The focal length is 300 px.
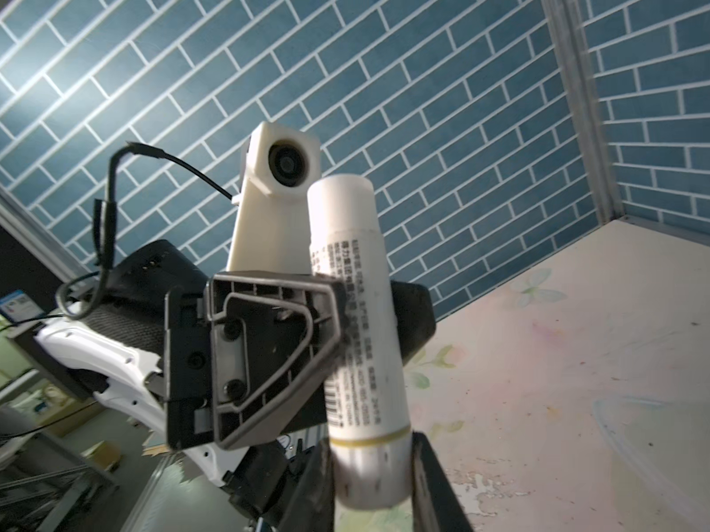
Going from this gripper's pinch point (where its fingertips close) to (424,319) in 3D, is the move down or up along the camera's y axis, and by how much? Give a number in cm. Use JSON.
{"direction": "up", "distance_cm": 3.8}

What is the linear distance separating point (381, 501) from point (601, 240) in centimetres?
69.8

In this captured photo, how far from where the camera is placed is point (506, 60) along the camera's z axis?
553 millimetres

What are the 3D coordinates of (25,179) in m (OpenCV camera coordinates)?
(-0.613, -0.151, 0.600)

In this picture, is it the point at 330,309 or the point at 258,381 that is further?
the point at 258,381

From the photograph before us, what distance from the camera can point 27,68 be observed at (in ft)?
1.77

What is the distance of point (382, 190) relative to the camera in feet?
2.04

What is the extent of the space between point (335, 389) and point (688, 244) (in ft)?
2.16

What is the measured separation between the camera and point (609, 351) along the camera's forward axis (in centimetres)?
39.8

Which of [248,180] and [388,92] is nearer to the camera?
[248,180]

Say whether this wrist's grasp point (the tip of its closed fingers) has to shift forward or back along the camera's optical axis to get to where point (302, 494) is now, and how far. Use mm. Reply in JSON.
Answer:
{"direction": "back", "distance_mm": 23}

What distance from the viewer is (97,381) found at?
1.194 feet

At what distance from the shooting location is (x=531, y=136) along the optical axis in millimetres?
595

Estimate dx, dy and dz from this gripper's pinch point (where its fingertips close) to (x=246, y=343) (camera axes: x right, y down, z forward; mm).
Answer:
(-46, -25, 28)

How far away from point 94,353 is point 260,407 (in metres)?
0.29

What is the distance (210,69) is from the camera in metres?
0.54

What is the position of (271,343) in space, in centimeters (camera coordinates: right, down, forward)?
(-3.4, 3.0, 12.4)

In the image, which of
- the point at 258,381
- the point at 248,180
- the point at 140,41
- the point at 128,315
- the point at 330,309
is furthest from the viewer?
the point at 140,41

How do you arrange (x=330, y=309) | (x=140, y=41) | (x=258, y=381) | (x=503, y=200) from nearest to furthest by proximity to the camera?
(x=330, y=309), (x=258, y=381), (x=140, y=41), (x=503, y=200)

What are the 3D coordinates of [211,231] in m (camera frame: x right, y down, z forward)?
(-0.296, -0.065, 0.640)

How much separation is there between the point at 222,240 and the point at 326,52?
391 mm

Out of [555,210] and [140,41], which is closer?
[140,41]

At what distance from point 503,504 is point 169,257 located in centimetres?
41.7

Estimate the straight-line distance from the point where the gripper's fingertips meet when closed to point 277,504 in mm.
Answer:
461

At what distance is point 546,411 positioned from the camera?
1.255 ft

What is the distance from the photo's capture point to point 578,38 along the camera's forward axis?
0.52 meters

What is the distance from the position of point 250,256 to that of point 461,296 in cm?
63.1
